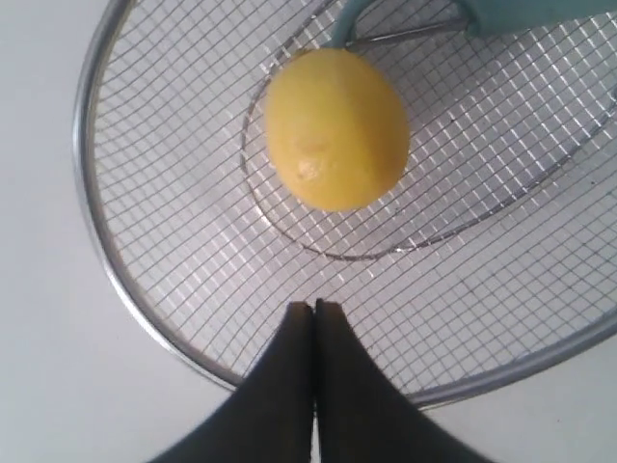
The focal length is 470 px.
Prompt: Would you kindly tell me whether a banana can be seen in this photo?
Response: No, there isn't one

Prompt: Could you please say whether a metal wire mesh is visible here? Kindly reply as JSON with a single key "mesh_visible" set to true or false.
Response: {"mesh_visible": true}

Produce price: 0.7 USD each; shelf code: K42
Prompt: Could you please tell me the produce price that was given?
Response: The produce price given is 0.7 USD each.

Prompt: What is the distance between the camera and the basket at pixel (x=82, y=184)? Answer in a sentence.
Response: The image puts the basket at pixel (x=82, y=184) at a depth of 16.2 cm.

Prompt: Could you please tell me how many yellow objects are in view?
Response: Just one

